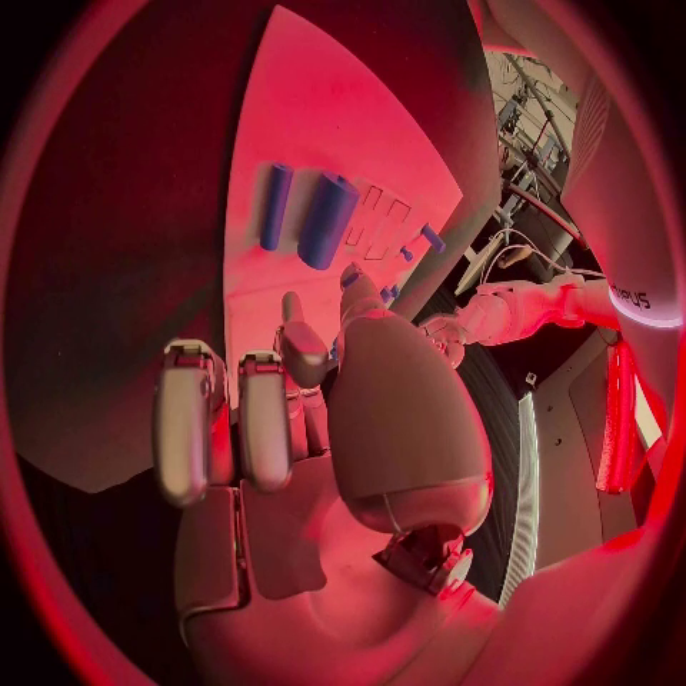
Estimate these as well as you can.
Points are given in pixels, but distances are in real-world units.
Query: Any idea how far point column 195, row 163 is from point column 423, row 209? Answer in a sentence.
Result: The distance of point column 195, row 163 from point column 423, row 209 is about 27.7 centimeters.
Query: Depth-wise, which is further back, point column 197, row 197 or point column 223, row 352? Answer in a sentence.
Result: Ranking point column 197, row 197 and point column 223, row 352 by depth, the farther comes out as point column 223, row 352.
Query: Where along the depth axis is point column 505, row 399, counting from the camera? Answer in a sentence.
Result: From the viewpoint of this photo, point column 505, row 399 is 202.3 centimeters away.
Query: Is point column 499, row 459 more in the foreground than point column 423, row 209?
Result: No
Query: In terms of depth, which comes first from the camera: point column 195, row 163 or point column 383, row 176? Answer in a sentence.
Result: When point column 195, row 163 and point column 383, row 176 are compared by distance to the camera, the closer is point column 195, row 163.
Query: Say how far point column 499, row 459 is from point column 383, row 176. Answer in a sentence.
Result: Measured in 3D, the distance from point column 499, row 459 to point column 383, row 176 is 218.5 centimeters.
